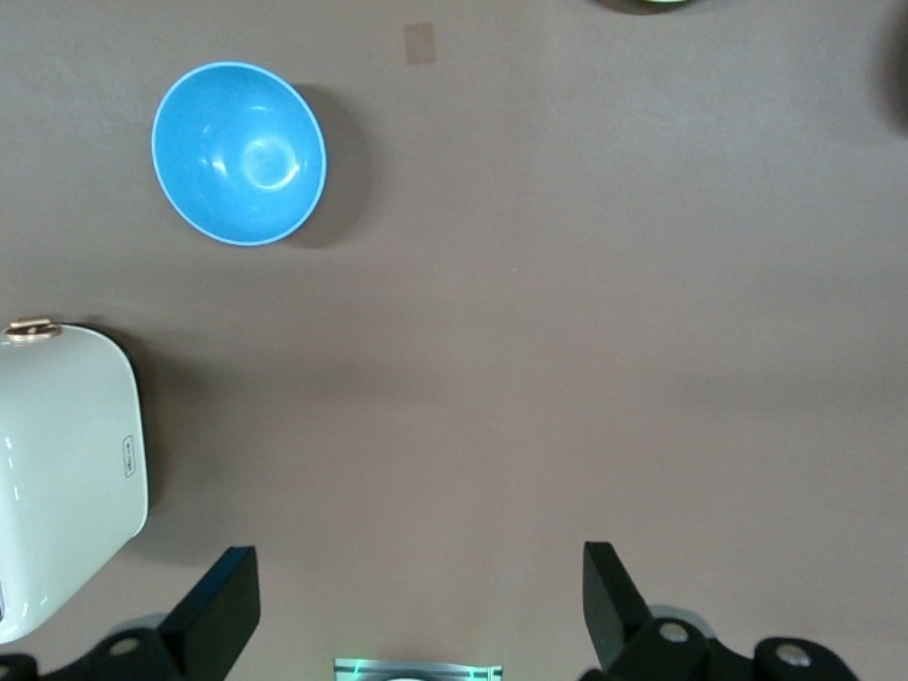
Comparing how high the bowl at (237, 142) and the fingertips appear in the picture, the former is higher.
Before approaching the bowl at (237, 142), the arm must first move 17.5 centimetres to the left and 20.7 centimetres up.
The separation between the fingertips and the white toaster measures 40.7 centimetres.
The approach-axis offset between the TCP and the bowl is 31.3 centimetres.
